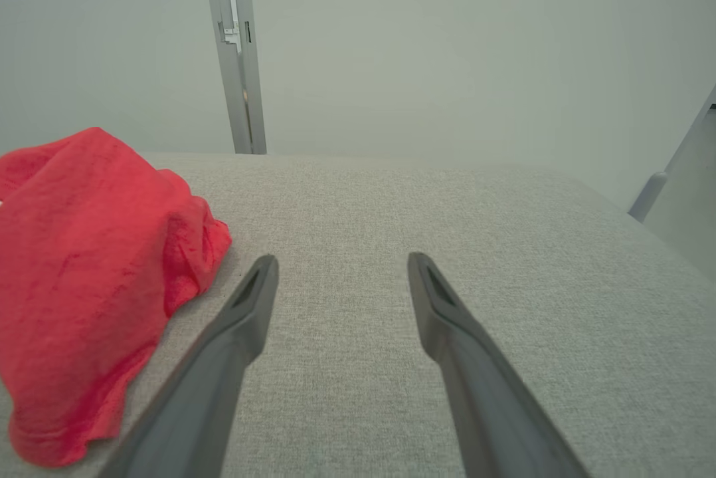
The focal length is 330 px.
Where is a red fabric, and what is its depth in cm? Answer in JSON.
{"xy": [99, 247], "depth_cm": 17.1}
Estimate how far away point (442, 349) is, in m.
0.080
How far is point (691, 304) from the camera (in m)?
0.245
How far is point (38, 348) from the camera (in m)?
0.141
